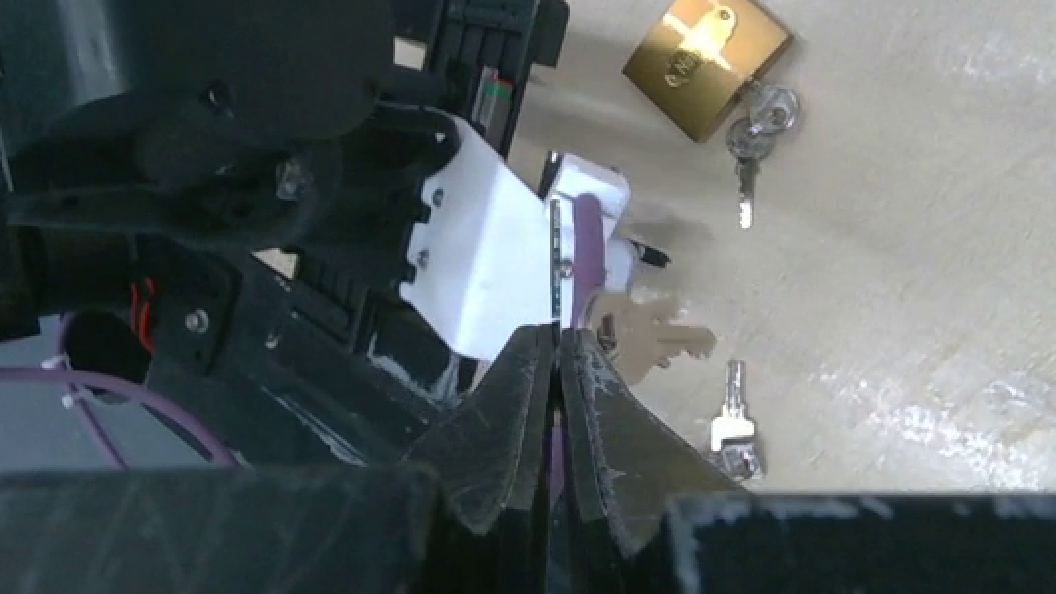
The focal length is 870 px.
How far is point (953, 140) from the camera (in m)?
0.319
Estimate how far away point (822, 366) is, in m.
0.347
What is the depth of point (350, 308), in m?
0.320
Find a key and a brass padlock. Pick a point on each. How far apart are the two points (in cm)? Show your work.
Key: at (731, 428), depth ~ 36.4 cm
Brass padlock: at (713, 42), depth ~ 34.2 cm
Difference across the image ~ 15.9 cm
Depth difference = 36.4 - 34.2 = 2.2 cm
Straight-line distance = sqrt(difference across the image**2 + depth difference**2) = sqrt(15.9**2 + 2.2**2) = 16.1 cm
